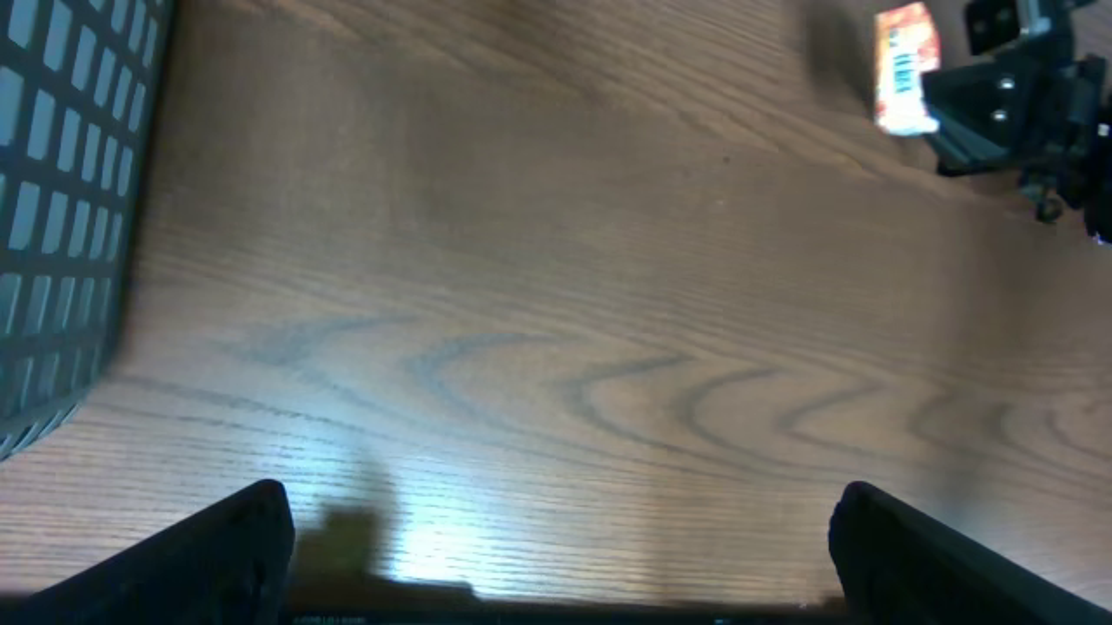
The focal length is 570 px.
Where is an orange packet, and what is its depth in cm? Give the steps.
Location: (906, 25)
Edge pixels: (876, 68), (937, 68)
Apparent size = 937 − 876 = 61 px
True size ≈ 3.8 cm
Distance from the camera = focal length × true size / apparent size = 570 × 3.8 / 61 = 35.5 cm
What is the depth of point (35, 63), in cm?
21.3
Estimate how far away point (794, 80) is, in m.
0.478
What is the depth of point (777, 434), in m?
0.478
